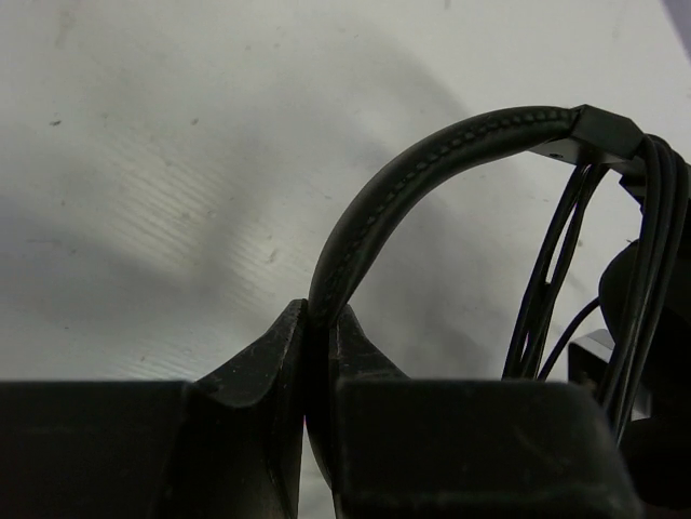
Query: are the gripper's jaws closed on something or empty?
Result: closed on something
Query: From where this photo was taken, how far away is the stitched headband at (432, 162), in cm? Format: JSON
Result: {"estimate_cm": 10.6}
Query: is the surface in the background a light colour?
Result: yes, it is
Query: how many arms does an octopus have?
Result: eight
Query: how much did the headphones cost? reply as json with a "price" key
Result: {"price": "can't tell from the photo"}
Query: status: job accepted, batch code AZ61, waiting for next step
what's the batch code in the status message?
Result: AZ61
